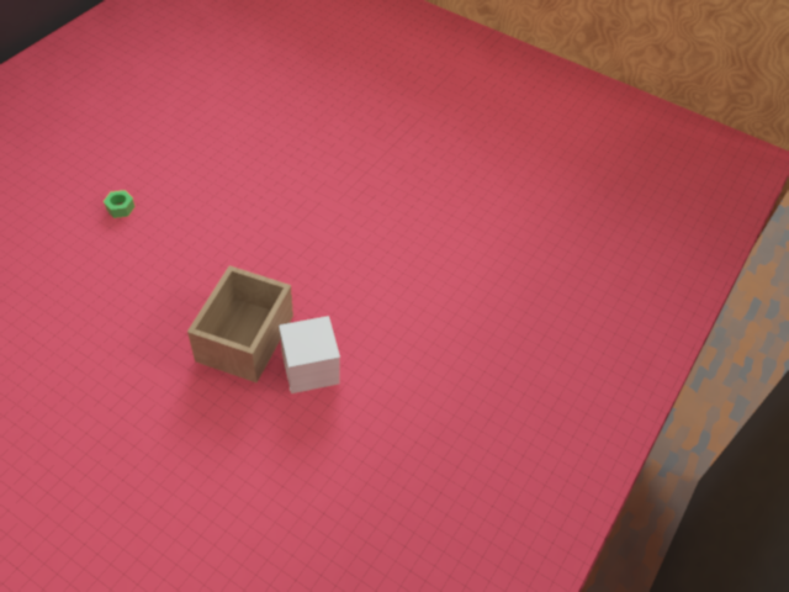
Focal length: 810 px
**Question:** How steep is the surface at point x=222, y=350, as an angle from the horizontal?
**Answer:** Roughly 89 deg

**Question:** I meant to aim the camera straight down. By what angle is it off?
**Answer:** Roughly 38 deg

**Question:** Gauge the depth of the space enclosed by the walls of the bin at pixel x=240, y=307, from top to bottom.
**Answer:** Roughly 43 millimetres

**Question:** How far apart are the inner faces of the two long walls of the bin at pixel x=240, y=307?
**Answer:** Roughly 53 millimetres

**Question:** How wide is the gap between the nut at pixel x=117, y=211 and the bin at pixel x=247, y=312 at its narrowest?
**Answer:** Roughly 158 millimetres

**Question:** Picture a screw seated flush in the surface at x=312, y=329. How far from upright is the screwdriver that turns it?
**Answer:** Roughly 0 deg

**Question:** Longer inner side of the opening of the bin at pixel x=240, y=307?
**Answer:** Roughly 71 millimetres

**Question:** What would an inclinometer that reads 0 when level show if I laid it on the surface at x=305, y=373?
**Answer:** Roughly 90 deg

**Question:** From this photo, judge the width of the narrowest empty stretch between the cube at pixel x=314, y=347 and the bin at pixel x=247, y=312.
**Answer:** Roughly 8 millimetres

